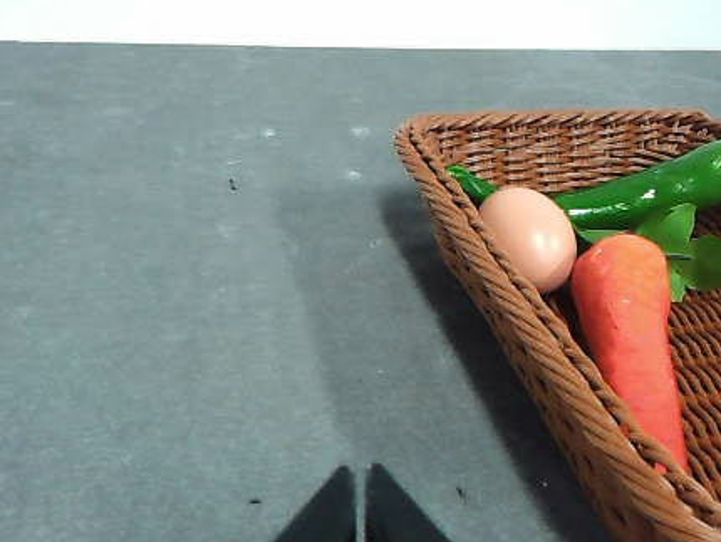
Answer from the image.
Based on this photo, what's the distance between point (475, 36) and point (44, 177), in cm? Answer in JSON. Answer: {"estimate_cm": 45.8}
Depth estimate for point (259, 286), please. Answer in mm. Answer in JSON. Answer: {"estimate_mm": 388}
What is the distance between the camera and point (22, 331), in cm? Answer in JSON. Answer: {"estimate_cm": 34.4}
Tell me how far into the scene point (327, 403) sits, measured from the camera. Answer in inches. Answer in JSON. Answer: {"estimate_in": 12.5}
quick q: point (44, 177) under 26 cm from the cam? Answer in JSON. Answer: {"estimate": false}
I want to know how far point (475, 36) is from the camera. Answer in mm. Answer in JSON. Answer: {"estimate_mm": 766}
